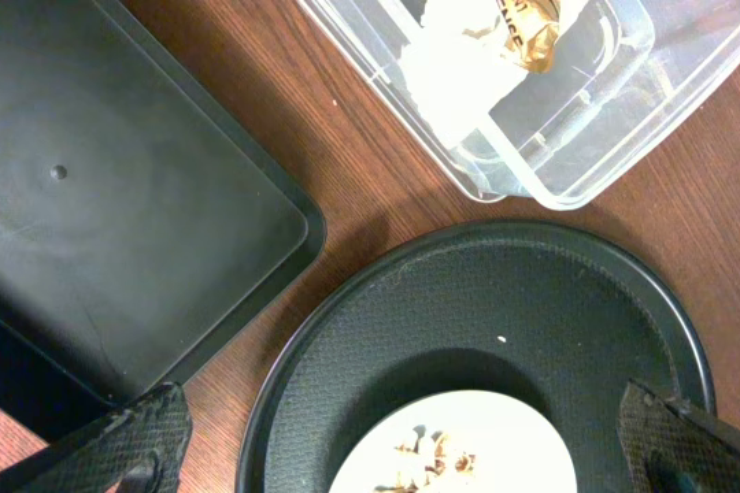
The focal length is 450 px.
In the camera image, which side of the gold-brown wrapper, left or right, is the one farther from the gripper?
right
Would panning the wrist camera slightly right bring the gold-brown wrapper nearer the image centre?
yes
